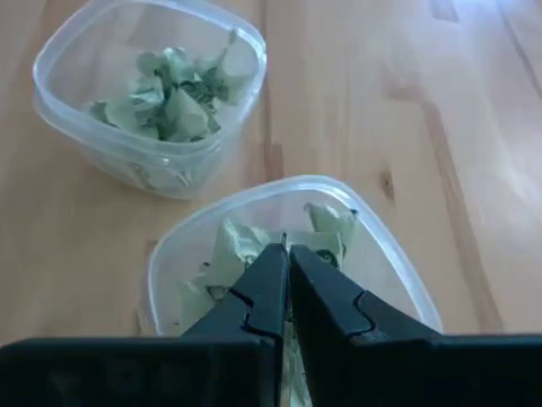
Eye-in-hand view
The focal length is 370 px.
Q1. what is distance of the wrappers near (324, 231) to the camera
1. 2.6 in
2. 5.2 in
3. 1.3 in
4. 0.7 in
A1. 2.

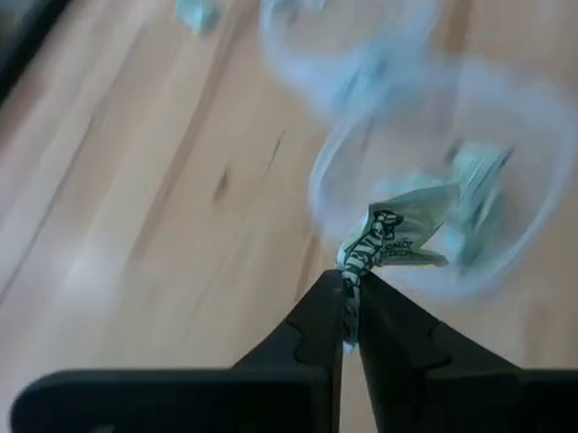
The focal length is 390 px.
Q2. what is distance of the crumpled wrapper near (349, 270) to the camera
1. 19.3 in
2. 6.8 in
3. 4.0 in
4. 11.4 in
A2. 3.

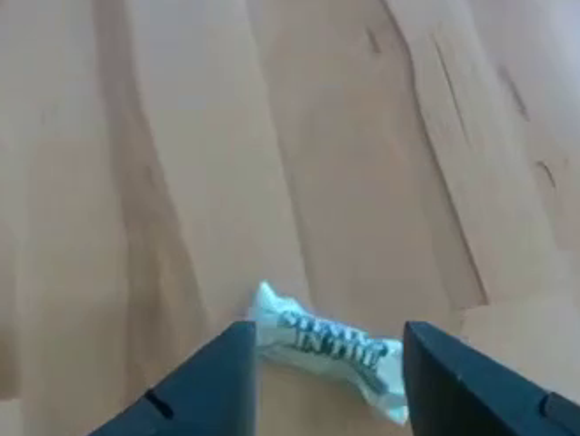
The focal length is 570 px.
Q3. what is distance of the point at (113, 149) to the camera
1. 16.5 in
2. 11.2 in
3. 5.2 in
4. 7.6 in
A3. 4.

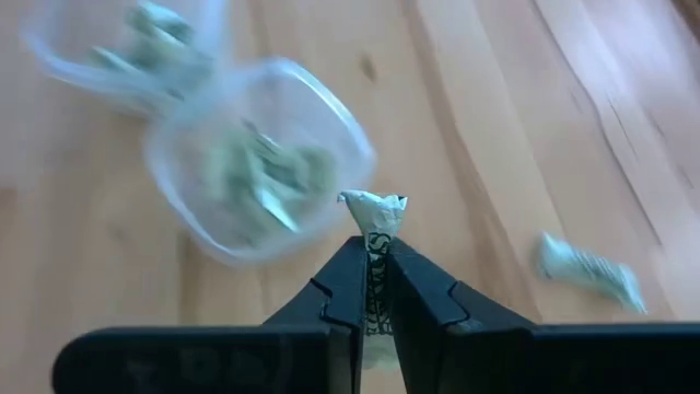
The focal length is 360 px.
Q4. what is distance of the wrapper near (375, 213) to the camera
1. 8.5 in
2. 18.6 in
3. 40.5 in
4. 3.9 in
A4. 4.

